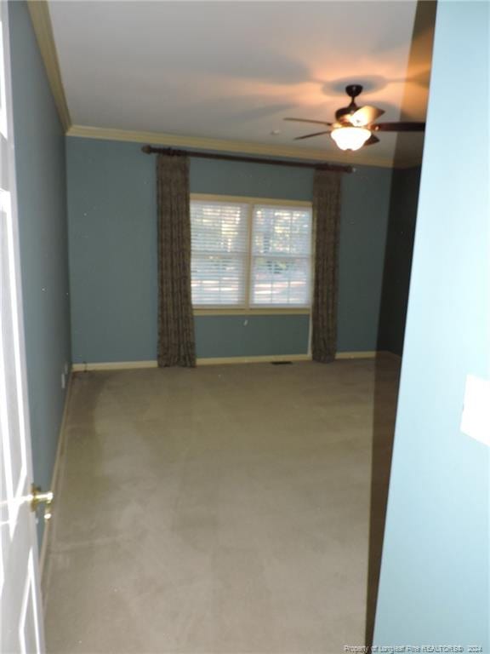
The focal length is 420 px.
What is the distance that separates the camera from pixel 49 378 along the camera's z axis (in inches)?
109

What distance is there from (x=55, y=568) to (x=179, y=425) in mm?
1729

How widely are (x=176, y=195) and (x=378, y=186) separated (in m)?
2.86

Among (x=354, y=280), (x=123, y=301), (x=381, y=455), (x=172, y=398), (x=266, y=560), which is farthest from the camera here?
(x=354, y=280)

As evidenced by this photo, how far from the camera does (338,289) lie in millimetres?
5914

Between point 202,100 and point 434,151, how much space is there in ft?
10.5

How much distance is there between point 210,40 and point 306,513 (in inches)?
114

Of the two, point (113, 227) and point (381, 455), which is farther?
point (113, 227)

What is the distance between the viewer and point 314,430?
373 centimetres

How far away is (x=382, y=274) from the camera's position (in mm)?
6195

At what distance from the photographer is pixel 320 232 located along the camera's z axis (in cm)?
560

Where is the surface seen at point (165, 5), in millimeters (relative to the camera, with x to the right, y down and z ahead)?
(-410, -1655, 2178)

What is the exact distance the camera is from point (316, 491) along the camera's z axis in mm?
2783

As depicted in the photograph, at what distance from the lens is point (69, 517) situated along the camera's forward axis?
7.91 feet

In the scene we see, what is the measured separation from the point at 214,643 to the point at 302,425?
2261 millimetres

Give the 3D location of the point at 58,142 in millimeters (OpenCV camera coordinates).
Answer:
(-1720, -1697, 3893)

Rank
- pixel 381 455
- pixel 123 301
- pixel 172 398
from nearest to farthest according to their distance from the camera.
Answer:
pixel 381 455 → pixel 172 398 → pixel 123 301

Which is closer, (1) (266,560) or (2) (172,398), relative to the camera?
(1) (266,560)

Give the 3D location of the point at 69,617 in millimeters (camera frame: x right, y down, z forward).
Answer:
(-733, 1212, 1763)

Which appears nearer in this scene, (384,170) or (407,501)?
(407,501)

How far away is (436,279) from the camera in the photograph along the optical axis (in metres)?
0.94

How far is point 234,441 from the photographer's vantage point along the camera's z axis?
344 cm

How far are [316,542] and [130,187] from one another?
4.22m
